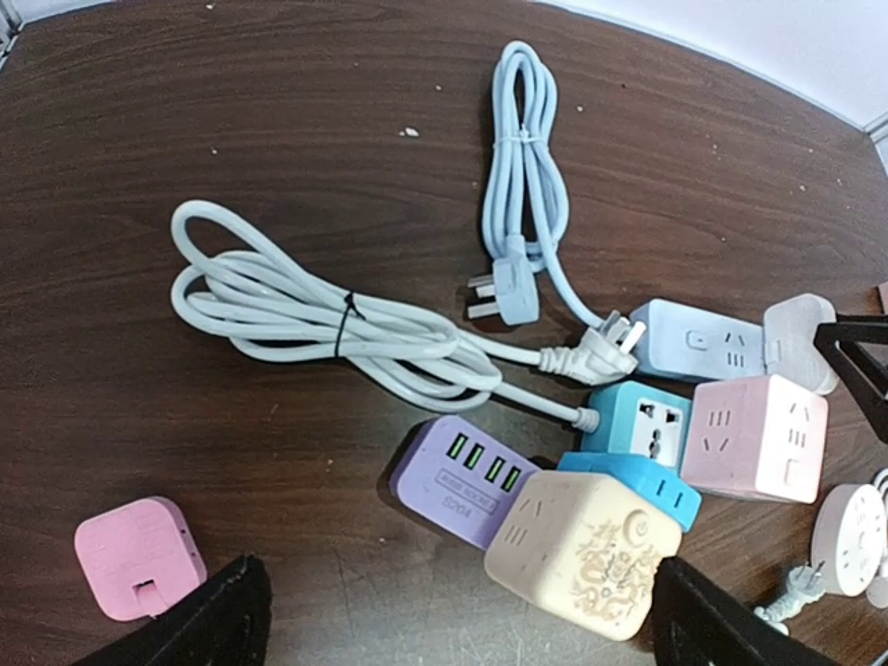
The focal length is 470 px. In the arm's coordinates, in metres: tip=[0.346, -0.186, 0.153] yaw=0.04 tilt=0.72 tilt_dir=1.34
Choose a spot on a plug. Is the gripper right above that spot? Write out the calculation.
Plug: pixel (798, 326)
Spot straight below the gripper: (396, 518)
Gap right in the picture ≈ 0.238 m
Gap up in the picture ≈ 0.104 m
Picture right, in the arm's axes = (cos(yaw), sin(yaw)) = (cos(0.04), sin(0.04)) = (0.999, 0.040)
Picture up, in the arm's axes = (-sin(yaw), cos(yaw)) = (-0.040, 0.999)
Move = gap right × picture right + gap up × picture up = 0.238 × (0.999, 0.040) + 0.104 × (-0.040, 0.999) = (0.234, 0.113) m
Goal = tip + move = (0.346, -0.186) + (0.234, 0.113) = (0.580, -0.073) m
Length of the move = √(0.234² + 0.113²) = 0.260 m
Lined up (within 0.02 m)? 0.260 ≥ 0.02, so no
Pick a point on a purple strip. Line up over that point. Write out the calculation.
Purple strip: pixel (458, 479)
Spot straight below the gripper: (396, 518)
Gap right in the picture ≈ 0.026 m
Gap up in the picture ≈ 0.022 m
Picture right, in the arm's axes = (cos(yaw), sin(yaw)) = (cos(0.04), sin(0.04)) = (0.999, 0.040)
Picture up, in the arm's axes = (-sin(yaw), cos(yaw)) = (-0.040, 0.999)
Move = gap right × picture right + gap up × picture up = 0.026 × (0.999, 0.040) + 0.022 × (-0.040, 0.999) = (0.025, 0.023) m
Goal = tip + move = (0.346, -0.186) + (0.025, 0.023) = (0.371, -0.163) m
Length of the move = √(0.025² + 0.023²) = 0.034 m
Lined up before the move (within 0.02 m)? 0.034 ≥ 0.02, so no
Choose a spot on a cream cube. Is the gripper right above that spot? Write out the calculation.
Cream cube: pixel (583, 557)
Spot straight below the gripper: (396, 518)
Gap right in the picture ≈ 0.059 m
Gap up in the picture ≈ -0.006 m
Picture right, in the arm's axes = (cos(yaw), sin(yaw)) = (cos(0.04), sin(0.04)) = (0.999, 0.040)
Picture up, in the arm's axes = (-sin(yaw), cos(yaw)) = (-0.040, 0.999)
Move = gap right × picture right + gap up × picture up = 0.059 × (0.999, 0.040) + (-0.006) × (-0.040, 0.999) = (0.059, -0.004) m
Goal = tip + move = (0.346, -0.186) + (0.059, -0.004) = (0.405, -0.190) m
Length of the move = √(0.059² + (-0.004)²) = 0.059 m
Lined up (within 0.02 m)? 0.059 ≥ 0.02, so no
